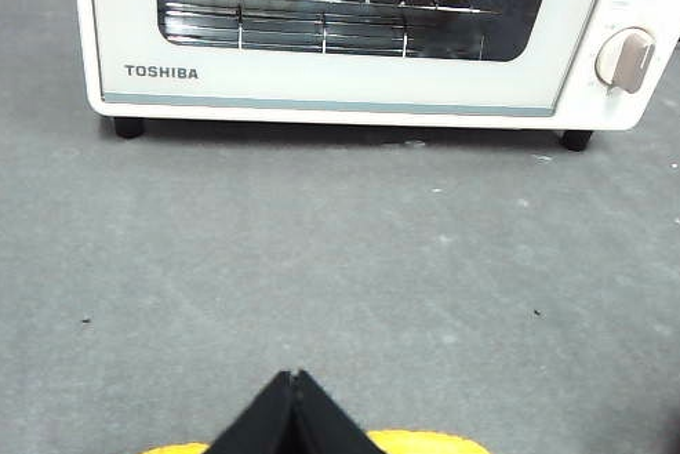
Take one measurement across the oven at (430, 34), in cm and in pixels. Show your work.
Real size ≈ 35.7 cm
Opposite edges: (82, 34), (679, 34)
Apparent size = 679 - 82 = 597 px
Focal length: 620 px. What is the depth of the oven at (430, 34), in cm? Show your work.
Depth = focal length * real size / apparent size = 620 * 35.7 / 597 = 37.1 cm
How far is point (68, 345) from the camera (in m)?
0.27
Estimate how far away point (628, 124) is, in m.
0.43
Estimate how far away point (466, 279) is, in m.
0.33
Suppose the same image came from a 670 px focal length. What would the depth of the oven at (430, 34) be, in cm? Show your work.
Depth = focal length * real size / apparent size = 670 * 35.7 / 597 = 40.1 cm
